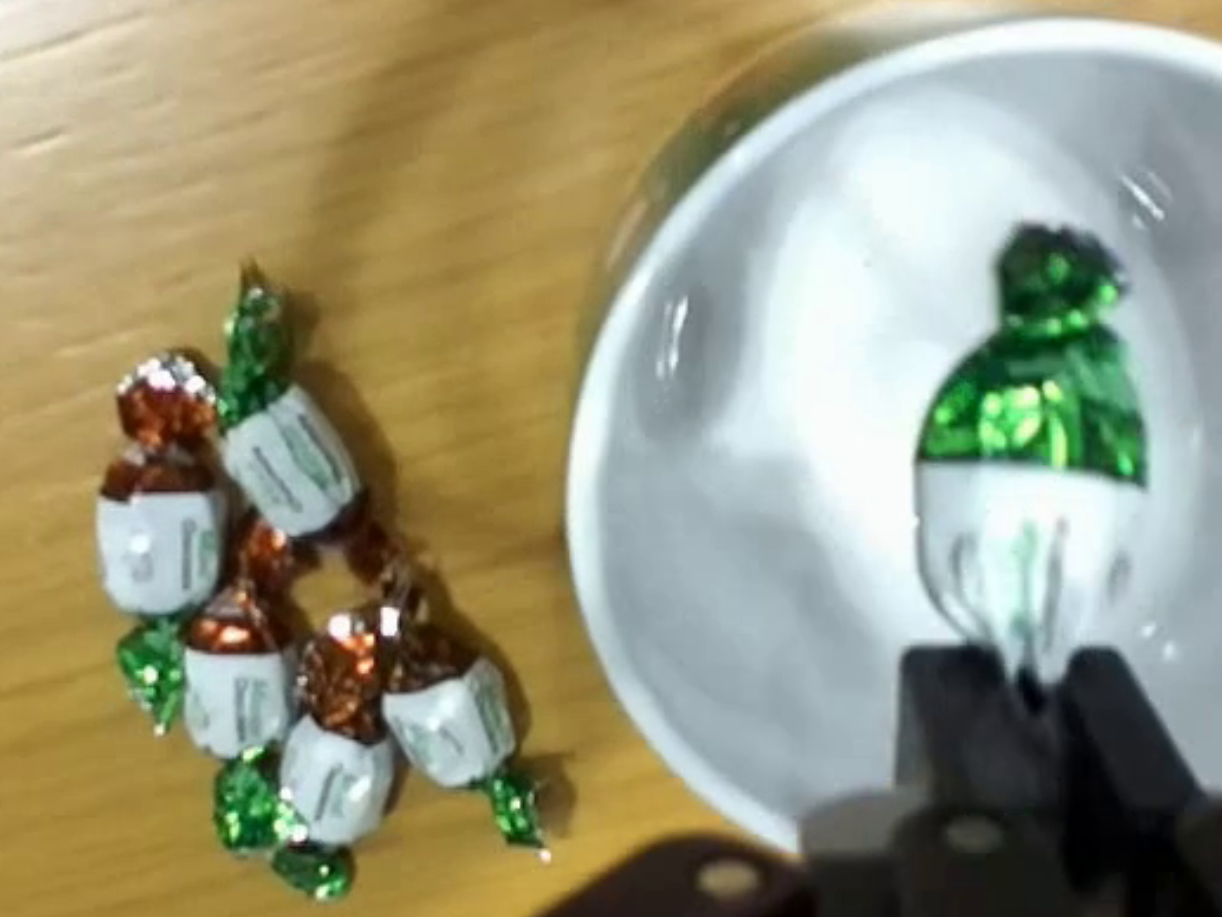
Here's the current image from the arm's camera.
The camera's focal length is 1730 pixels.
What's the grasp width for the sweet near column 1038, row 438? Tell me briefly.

Approximately 0.9 inches.

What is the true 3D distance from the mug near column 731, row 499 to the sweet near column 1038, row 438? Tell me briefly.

That's roughly 4.0 inches.

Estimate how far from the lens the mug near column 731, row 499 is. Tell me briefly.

The depth is 10.7 inches.

